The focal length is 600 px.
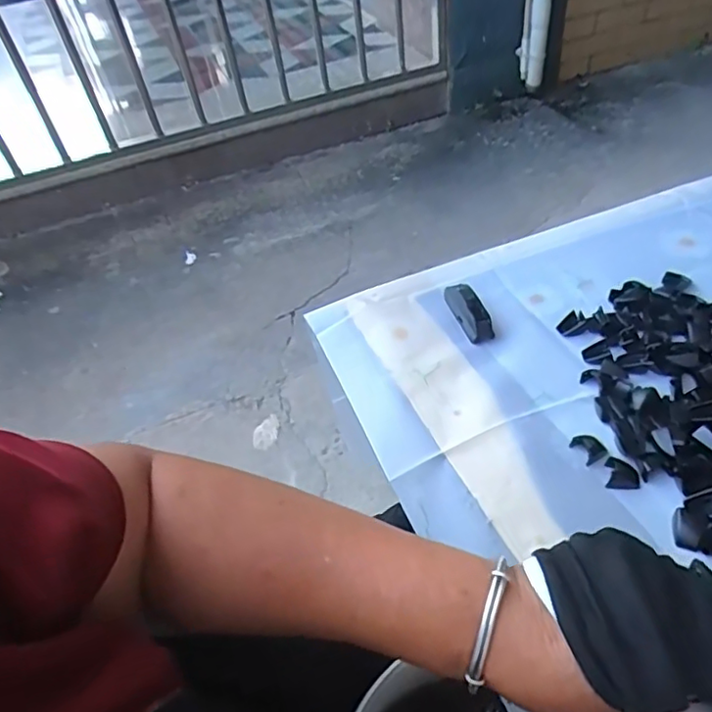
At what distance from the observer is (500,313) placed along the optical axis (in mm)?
523

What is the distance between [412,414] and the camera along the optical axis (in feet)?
1.487

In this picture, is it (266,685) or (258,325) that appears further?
(258,325)

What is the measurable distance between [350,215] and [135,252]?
0.527 meters

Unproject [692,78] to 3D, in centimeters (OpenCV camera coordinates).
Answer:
(103.4, -84.9, 179.7)

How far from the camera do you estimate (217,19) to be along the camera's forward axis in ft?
7.059

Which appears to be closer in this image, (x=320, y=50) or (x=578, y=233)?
(x=578, y=233)

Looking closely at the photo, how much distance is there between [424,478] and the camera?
0.415m

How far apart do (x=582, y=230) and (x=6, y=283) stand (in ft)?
4.413

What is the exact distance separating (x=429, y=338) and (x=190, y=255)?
1.055 metres

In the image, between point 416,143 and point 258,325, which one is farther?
point 416,143

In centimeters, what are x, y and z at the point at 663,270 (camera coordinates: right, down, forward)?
(28.0, -7.7, 52.9)

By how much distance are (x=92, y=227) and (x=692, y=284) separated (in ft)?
4.790

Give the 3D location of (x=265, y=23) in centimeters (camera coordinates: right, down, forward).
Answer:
(-28.7, -107.4, 199.2)

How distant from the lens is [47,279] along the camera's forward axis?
1.438m

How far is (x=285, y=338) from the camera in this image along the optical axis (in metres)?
1.231

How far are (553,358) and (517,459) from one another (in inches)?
4.17

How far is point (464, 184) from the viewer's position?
1.571m

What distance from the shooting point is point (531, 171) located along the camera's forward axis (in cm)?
155.8

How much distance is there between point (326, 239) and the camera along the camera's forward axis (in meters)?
1.473

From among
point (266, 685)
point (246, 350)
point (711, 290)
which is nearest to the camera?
point (266, 685)

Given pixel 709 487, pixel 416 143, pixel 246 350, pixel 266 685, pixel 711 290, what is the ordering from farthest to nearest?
1. pixel 416 143
2. pixel 246 350
3. pixel 711 290
4. pixel 266 685
5. pixel 709 487

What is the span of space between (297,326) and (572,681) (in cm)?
104.7
